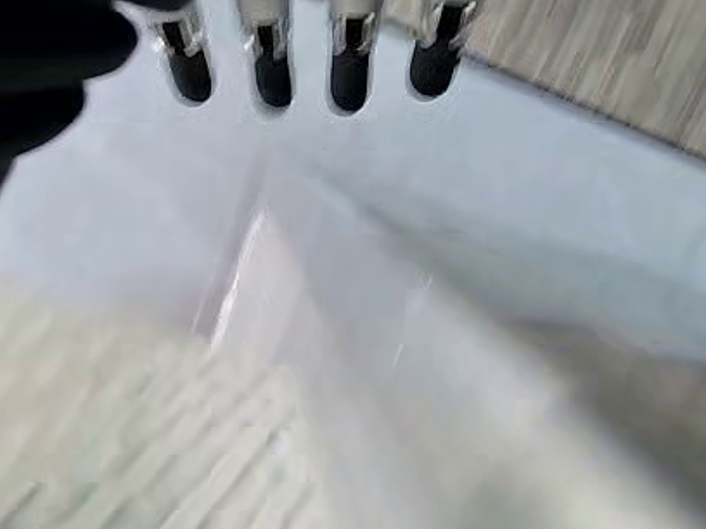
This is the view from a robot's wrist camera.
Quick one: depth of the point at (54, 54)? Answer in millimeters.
54 millimeters, roughly.
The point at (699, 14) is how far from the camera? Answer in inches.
The camera is 33.7 inches from the point at (699, 14).
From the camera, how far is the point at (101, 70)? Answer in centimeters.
That's 6.1 centimeters.
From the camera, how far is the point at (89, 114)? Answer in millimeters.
It's 337 millimeters away.
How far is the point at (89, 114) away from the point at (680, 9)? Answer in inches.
It's about 35.6 inches.
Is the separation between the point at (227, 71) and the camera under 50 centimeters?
yes
